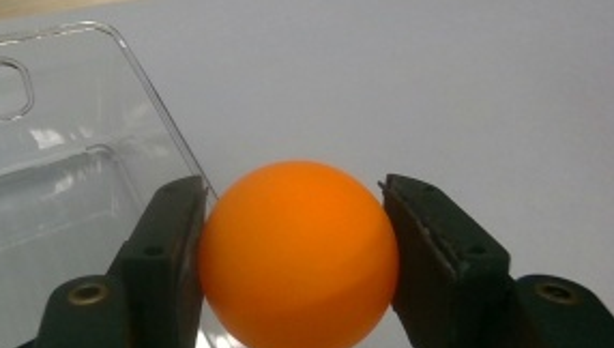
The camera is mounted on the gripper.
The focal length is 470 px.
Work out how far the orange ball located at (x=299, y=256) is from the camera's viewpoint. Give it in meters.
0.074

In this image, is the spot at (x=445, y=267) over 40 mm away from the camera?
Yep

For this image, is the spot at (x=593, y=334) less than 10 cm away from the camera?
Yep

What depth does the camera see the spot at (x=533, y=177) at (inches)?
12.6

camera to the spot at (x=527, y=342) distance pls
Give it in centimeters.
6.5

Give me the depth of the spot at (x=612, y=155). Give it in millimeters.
361

